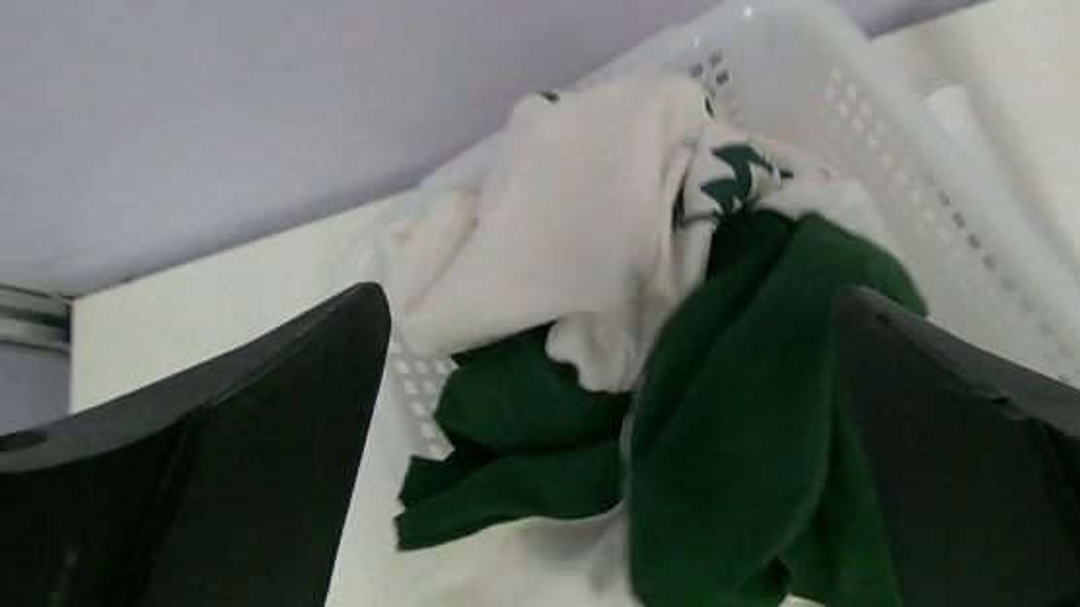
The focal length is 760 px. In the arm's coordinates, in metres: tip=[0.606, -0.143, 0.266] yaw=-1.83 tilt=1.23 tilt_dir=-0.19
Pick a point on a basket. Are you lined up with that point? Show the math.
Basket: pixel (789, 71)
Spot straight below the gripper: (686, 380)
Error right in the image ≈ 0.042 m
Error up in the image ≈ 0.146 m
Image right, in the arm's axes = (cos(yaw), sin(yaw)) = (cos(-1.83), sin(-1.83)) = (-0.256, -0.967)
Image up, in the arm's axes = (-sin(yaw), cos(yaw)) = (0.967, -0.256)
Move = error right * image right + error up * image up = 0.042 * (-0.256, -0.967) + 0.146 * (0.967, -0.256) = (0.130, -0.078) m
Target = tip + move = (0.606, -0.143) + (0.130, -0.078) = (0.736, -0.221) m
Length of the move = sqrt(0.130^2 + (-0.078)^2) = 0.152 m
Lined up (within 0.02 m)? 0.152 >= 0.02, so no
